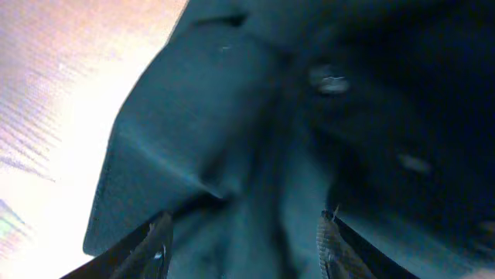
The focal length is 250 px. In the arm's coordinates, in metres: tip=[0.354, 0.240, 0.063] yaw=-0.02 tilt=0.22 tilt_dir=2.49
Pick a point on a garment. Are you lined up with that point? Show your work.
Garment: pixel (230, 132)
Where the gripper would land: (263, 170)
Error right in the image ≈ -0.018 m
Error up in the image ≈ 0.023 m
Image right, in the arm's axes = (cos(yaw), sin(yaw)) = (cos(-0.02), sin(-0.02)) = (1.000, -0.020)
Image up, in the arm's axes = (-sin(yaw), cos(yaw)) = (0.020, 1.000)
Move = error right × image right + error up × image up = -0.018 × (1.000, -0.020) + 0.023 × (0.020, 1.000) = (-0.018, 0.023) m
Target = tip + move = (0.354, 0.240) + (-0.018, 0.023) = (0.336, 0.263) m
Distance to move = √((-0.018)² + 0.023²) = 0.029 m
Lined up (within 0.02 m)? 0.029 ≥ 0.02, so no
